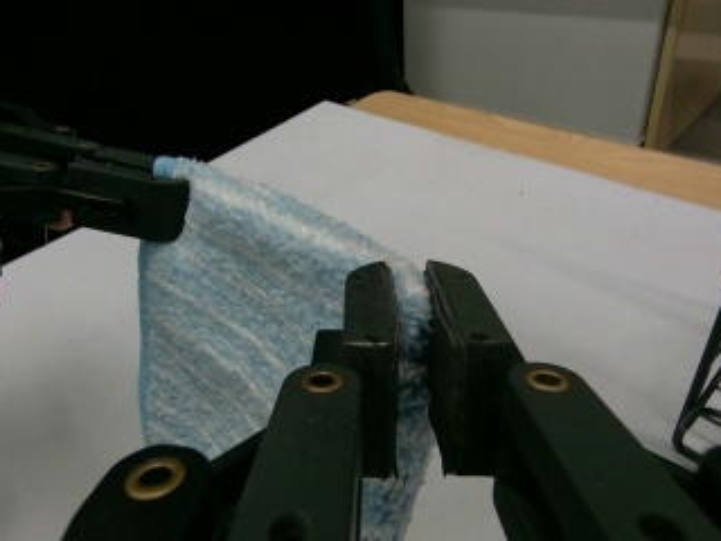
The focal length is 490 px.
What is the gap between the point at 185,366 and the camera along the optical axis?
17.0 centimetres

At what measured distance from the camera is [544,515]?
0.062 metres

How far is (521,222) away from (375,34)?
1.313 meters

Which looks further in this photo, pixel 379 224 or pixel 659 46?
pixel 659 46

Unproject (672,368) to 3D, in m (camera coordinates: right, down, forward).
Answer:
(0.170, 0.053, 0.264)

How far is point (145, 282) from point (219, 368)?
47 mm

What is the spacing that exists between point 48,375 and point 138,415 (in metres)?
0.096

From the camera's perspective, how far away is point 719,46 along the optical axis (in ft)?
3.822

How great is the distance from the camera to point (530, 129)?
1.761 feet

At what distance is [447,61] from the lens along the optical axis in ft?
5.719

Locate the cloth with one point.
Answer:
(406, 296)

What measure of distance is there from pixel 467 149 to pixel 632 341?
0.873ft

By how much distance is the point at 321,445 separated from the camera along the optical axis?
5.6 cm

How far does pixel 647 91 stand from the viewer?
51.74 inches

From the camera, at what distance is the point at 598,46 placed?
1342 millimetres

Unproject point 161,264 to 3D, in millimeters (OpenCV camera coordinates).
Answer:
(-72, -2, 177)

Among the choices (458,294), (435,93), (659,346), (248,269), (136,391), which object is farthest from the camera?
(435,93)

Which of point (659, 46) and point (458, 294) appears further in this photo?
point (659, 46)
